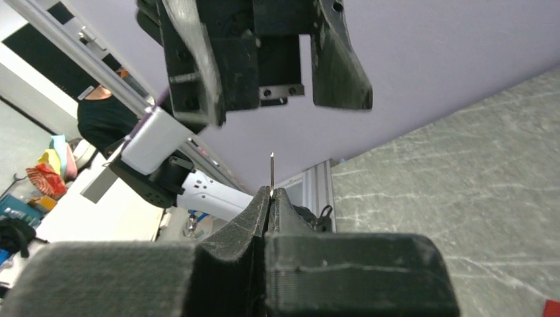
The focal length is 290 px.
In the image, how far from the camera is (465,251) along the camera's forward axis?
462 millimetres

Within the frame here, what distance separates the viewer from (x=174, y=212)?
10.432ft

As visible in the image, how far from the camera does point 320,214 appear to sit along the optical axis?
0.688 m

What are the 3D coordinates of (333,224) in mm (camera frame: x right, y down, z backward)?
(111, 156, -662)

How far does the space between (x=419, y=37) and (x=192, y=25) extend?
1.909ft

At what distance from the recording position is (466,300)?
0.417 m

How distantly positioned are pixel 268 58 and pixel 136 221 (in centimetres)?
309.4

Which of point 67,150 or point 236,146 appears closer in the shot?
point 236,146

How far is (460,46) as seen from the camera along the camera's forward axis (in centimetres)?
60.1

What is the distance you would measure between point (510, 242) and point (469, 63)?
389 millimetres

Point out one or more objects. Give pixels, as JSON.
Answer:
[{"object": "key", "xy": [271, 173]}]

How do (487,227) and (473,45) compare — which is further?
(473,45)

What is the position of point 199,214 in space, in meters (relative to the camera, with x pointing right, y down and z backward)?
(-0.283, 0.188, -0.941)

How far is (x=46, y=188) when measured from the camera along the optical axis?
236.2 centimetres

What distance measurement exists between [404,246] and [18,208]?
2990mm

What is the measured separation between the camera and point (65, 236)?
2250 mm

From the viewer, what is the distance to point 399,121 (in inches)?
28.55

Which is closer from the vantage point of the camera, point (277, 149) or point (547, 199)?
point (547, 199)
